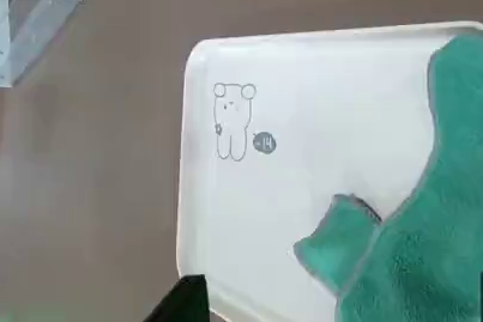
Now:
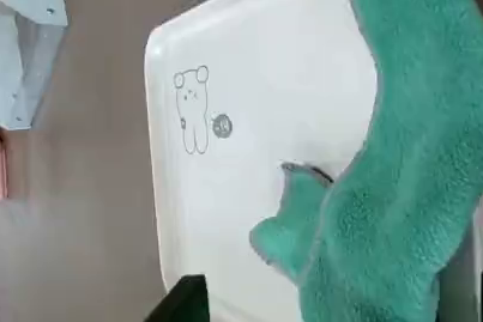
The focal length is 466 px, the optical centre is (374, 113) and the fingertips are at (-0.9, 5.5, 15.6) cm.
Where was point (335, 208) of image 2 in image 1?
[387, 244]
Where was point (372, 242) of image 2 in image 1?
[425, 278]
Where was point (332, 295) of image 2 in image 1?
[379, 312]
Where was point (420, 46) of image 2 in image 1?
out of view
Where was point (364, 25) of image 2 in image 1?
[436, 108]
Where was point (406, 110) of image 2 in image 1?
[465, 180]
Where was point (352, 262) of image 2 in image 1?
[404, 291]
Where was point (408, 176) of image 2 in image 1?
[463, 234]
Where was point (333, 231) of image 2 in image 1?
[387, 262]
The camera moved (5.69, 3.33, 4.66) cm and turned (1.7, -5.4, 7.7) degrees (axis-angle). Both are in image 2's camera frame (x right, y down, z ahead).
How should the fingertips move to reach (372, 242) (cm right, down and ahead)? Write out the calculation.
Same point in image 1: (425, 278)
Lens distortion: small
Corrected for the turn = (425, 278) rotated by (-1.7, 5.4, -7.7) degrees = (494, 285)
Parallax in x = 494 − 372 = 122 px
Pixels from centre = 494 − 374 = 120 px
Depth = (focal length × move right − pixels from centre × move ahead) / parallax = (466 × 5.69 − 120 × 4.66) / 122 = (2651.54 − 559.2) / 122 = 2092.34 / 122 = 17.2 cm
Right of the camera = (x − centre x) × depth / focal length = (372 − 374) × 17.2 / 466 = -0.1 cm
Down from the camera = (y − centre y) × depth / focal length = (242 − 113) × 17.2 / 466 = 4.8 cm
Offset = (right, down, depth) − fingertips = (-0.1, 4.8, 17.2) − (-0.9, 5.5, 15.6) = (0.8, -0.7, 1.6) cm
Would the fingertips close on that exact spot? no
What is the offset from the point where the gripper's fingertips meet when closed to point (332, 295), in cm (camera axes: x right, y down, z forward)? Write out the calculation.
Same point in image 1: (379, 312)
Lens distortion: small
Corrected for the turn = (379, 312) rotated by (-1.7, 5.4, -7.7) degrees = (452, 325)
Parallax in x = 452 − 332 = 120 px
Pixels from centre = 452 − 374 = 78 px
Depth = (focal length × move right − pixels from centre × move ahead) / parallax = (466 × 5.69 − 78 × 4.66) / 120 = (2651.54 − 363.48) / 120 = 2288.06 / 120 = 19.1 cm
Right of the camera = (x − centre x) × depth / focal length = (332 − 374) × 19.1 / 466 = -1.7 cm
Down from the camera = (y − centre y) × depth / focal length = (295 − 113) × 19.1 / 466 = 7.5 cm
Offset = (right, down, depth) − fingertips = (-1.7, 7.5, 19.1) − (-0.9, 5.5, 15.6) = (-0.8, 2.0, 3.5) cm
Would the fingertips close on that exact spot? no
